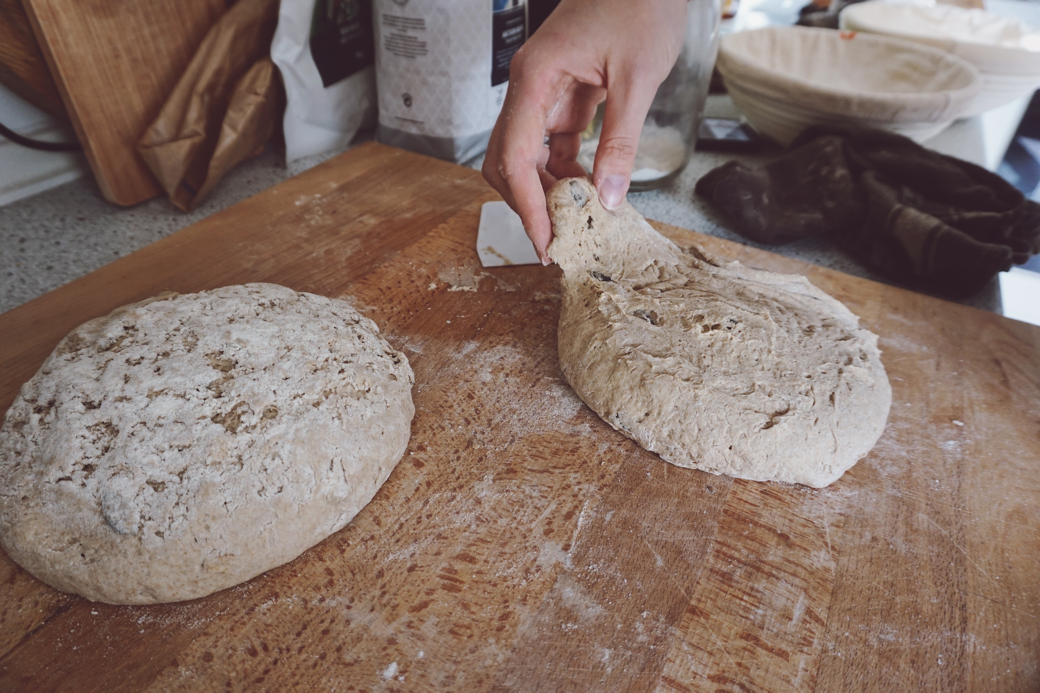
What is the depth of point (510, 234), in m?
0.561
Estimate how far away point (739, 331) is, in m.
0.444
